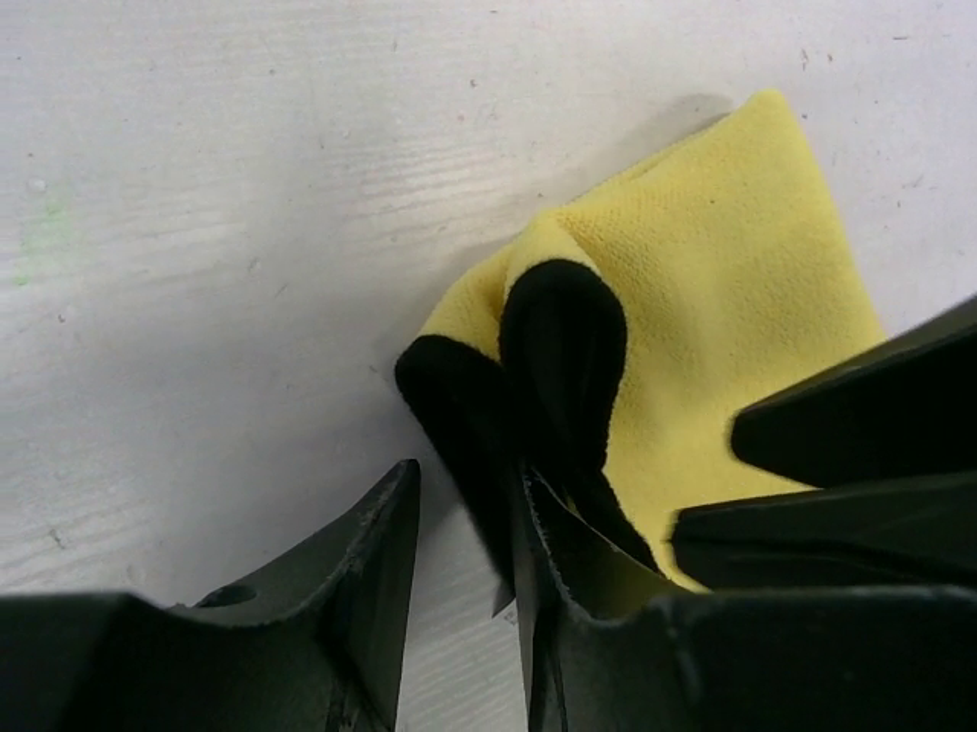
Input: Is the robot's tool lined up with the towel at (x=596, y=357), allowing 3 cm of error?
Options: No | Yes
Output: No
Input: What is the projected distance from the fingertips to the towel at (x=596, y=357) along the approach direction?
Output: 1.1 cm.
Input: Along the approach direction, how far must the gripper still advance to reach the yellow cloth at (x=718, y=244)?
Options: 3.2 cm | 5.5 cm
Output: 5.5 cm
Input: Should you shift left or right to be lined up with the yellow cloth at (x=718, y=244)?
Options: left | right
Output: right
